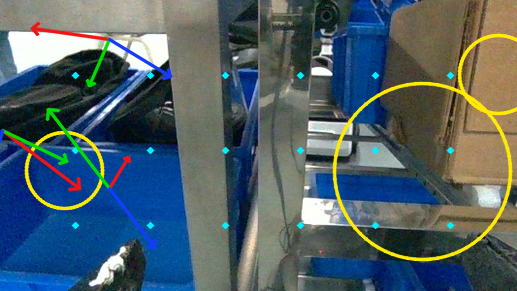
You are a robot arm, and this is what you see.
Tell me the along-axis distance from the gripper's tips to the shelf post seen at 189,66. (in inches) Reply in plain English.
Estimated 7.6 in.
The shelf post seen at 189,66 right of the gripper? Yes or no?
No
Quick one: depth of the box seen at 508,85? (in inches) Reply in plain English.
It's 13.6 in away.
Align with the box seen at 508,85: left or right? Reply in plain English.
For the box seen at 508,85, it's right.
